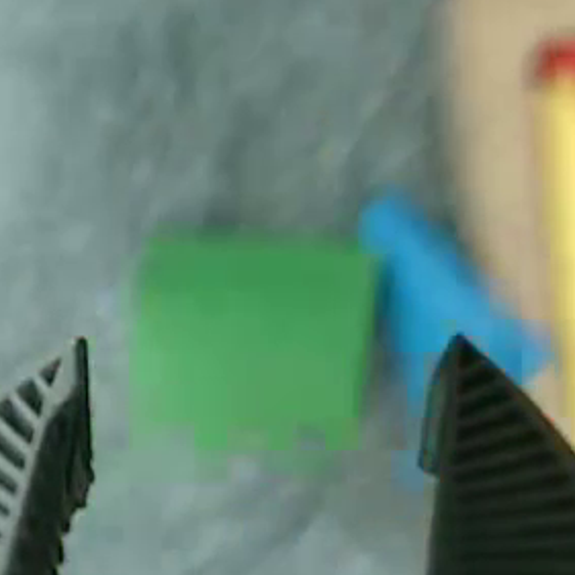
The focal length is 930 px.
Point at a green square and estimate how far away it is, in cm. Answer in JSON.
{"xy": [250, 344], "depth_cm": 12.6}
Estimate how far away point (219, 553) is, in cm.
14.8
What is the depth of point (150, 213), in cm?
13.3
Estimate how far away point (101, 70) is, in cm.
12.9
